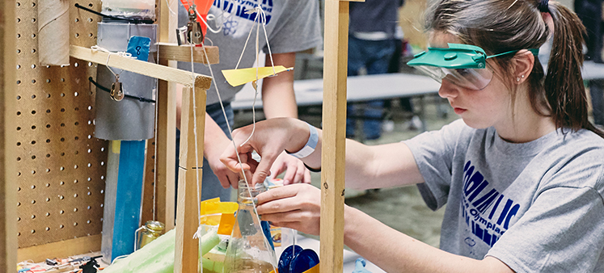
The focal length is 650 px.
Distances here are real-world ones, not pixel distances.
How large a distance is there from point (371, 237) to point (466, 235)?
42 cm

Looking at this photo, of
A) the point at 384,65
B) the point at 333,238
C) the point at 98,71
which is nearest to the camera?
the point at 333,238

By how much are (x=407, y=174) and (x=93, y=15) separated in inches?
30.6

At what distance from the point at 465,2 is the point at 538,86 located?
0.22 m

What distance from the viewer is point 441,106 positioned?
7496 millimetres

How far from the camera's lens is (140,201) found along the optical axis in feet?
4.08

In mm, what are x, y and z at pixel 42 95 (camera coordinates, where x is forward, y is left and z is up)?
(1181, 469, 74)

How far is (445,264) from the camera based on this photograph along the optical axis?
1056 mm

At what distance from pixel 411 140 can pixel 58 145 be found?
81cm

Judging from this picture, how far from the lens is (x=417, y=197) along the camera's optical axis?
4440 millimetres

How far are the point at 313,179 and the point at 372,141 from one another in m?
1.74

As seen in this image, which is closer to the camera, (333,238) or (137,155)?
(333,238)

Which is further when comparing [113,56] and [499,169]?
[499,169]

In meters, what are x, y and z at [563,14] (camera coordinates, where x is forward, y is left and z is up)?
(1.27, -0.51, 0.24)

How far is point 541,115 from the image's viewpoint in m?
1.28

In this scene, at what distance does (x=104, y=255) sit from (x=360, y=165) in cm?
59

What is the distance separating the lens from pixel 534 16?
1.24 m

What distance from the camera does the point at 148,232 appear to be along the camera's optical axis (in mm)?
1203

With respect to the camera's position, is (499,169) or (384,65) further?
(384,65)

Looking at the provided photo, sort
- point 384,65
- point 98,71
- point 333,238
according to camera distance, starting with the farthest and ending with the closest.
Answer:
point 384,65 > point 98,71 > point 333,238

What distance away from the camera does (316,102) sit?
142 inches

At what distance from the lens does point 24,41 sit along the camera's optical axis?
45.4 inches

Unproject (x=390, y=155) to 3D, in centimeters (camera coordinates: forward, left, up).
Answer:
(153, -21, -4)
